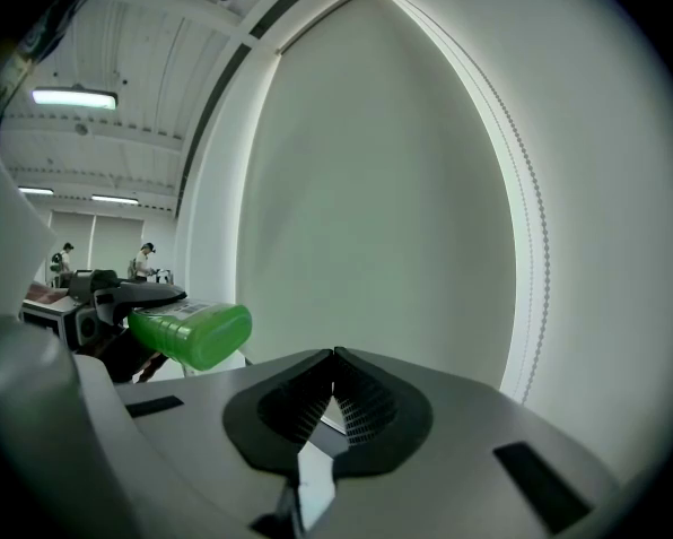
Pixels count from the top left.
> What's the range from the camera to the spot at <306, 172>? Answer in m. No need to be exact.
0.35 metres
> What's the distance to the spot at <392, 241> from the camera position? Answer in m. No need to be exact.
0.24 metres
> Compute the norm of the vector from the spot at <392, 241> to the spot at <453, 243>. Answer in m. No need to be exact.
0.08 metres
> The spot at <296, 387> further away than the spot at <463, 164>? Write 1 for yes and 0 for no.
0
